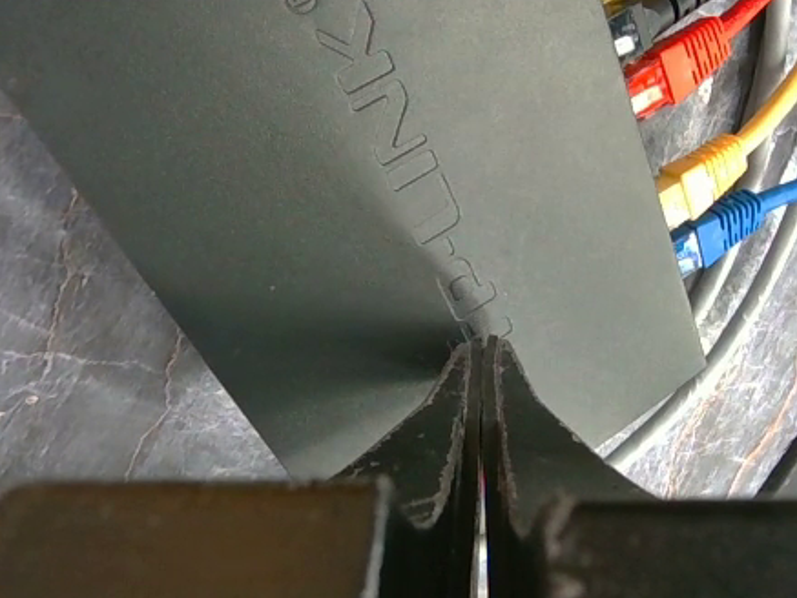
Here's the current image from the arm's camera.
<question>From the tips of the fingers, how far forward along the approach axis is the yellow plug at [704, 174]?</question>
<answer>2.0 in.</answer>
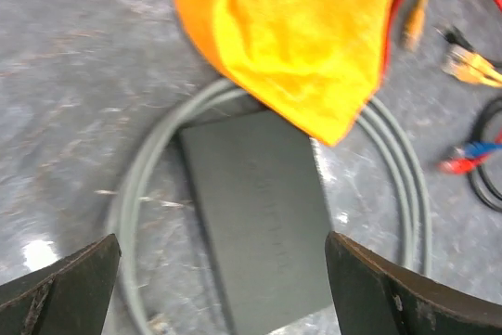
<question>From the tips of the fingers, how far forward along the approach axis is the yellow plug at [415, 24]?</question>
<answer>10.1 in.</answer>
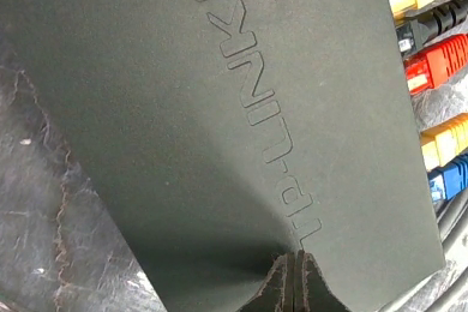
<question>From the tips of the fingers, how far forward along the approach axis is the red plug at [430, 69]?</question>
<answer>2.4 in.</answer>
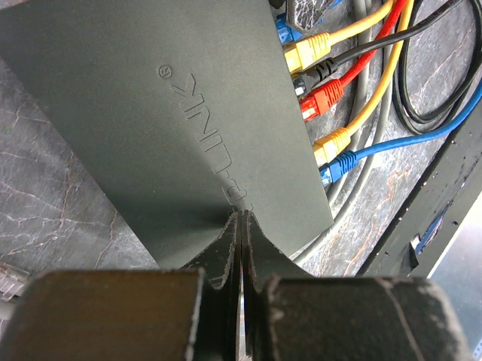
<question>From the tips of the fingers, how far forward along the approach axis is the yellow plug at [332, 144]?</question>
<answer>1.9 in.</answer>
